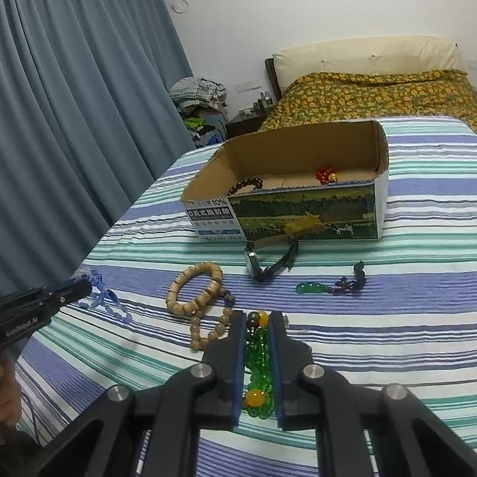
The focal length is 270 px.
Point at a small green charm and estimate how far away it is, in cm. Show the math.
Position in the image: (305, 286)
Edge pixels: (295, 288), (327, 288)
Size in pixels = 327 - 295 = 32 px
Physical size ≈ 3.5 cm
Depth = focal length × physical size / size in pixels = 270 × 3.5 / 32 = 29.5 cm
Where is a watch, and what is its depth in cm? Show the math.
Position in the image: (261, 274)
Edge pixels: (246, 263), (296, 252)
Size in pixels = √((296 - 246)² + (263 - 252)²) = 51 px
Physical size ≈ 6.3 cm
Depth = focal length × physical size / size in pixels = 270 × 6.3 / 51 = 33.4 cm
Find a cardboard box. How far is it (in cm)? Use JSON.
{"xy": [290, 203], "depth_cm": 31.6}
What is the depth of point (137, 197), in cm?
167.9
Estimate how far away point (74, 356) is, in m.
0.312
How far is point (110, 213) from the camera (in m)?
1.470
